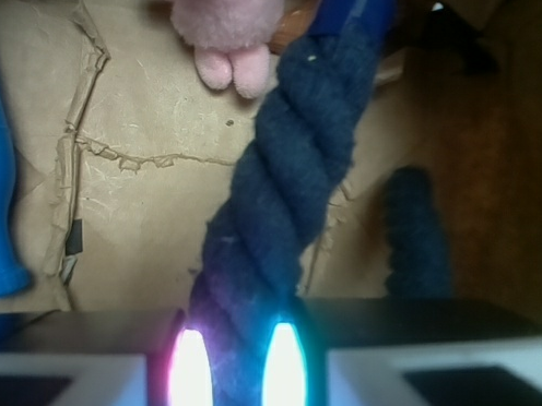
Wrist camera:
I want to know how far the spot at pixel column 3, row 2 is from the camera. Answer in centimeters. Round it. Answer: 13
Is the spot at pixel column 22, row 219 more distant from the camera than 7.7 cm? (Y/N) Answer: Y
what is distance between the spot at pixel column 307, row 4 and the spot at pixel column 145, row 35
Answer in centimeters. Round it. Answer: 7
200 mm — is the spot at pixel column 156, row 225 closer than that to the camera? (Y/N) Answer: Y
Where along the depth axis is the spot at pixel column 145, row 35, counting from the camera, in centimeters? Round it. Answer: 15
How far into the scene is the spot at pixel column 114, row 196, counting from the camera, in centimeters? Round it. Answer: 14
